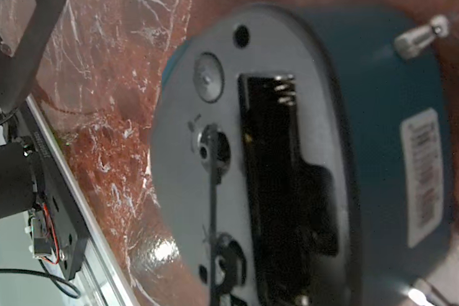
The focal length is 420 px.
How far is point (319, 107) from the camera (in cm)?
8.9
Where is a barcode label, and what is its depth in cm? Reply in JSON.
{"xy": [417, 129], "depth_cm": 10.2}
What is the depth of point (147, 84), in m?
0.241
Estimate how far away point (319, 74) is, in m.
0.088
